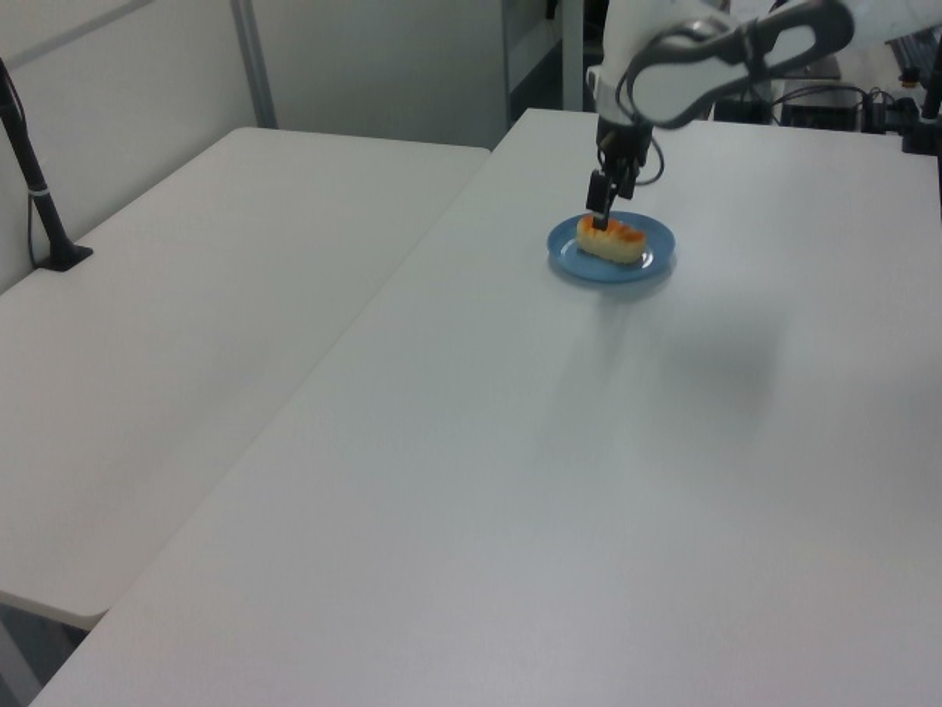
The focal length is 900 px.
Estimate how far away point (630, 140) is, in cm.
119.6
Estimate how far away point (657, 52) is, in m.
1.011
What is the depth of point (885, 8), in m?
0.894
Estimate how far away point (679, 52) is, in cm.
99.7
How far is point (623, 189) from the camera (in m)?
1.342
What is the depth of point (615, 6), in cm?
108.6
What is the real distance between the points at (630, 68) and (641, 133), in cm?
15.7
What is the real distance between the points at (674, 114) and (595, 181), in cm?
20.8
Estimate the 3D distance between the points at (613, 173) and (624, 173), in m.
0.024
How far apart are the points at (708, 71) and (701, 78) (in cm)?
1.1
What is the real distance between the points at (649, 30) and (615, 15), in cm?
4.5
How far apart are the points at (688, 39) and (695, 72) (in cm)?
6.0
